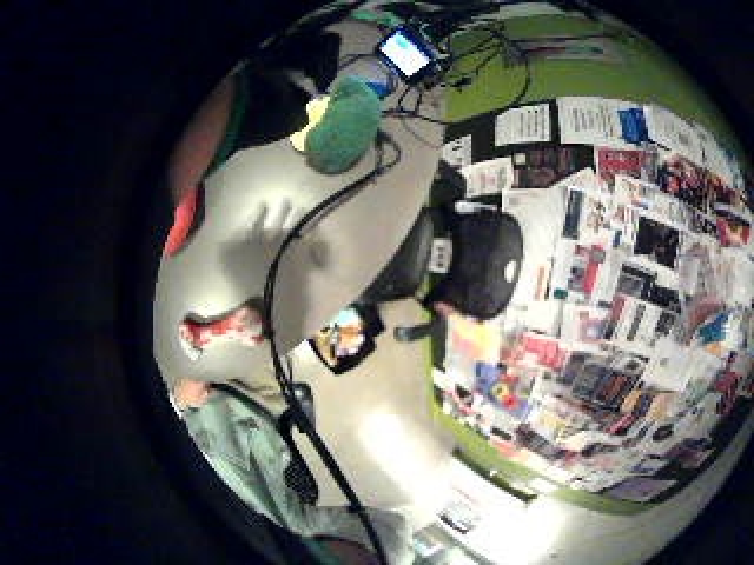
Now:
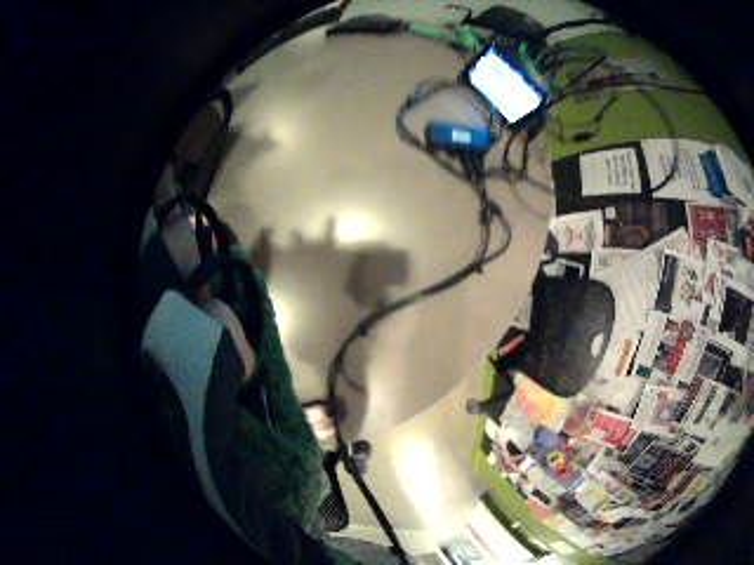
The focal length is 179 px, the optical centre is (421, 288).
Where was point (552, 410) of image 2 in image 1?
[486, 345]
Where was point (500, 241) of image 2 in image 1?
[391, 158]
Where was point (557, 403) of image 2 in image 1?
[488, 337]
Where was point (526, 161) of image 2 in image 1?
[419, 105]
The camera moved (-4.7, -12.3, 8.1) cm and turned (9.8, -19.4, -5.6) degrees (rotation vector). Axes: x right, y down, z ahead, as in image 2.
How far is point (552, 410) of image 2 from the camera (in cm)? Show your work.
Match in image 1: (486, 345)
Lens distortion: too large to triangulate
Depth ≈ 71.2 cm
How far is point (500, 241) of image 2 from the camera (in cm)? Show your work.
Match in image 1: (391, 158)
Lens distortion: too large to triangulate
Depth ≈ 24.2 cm
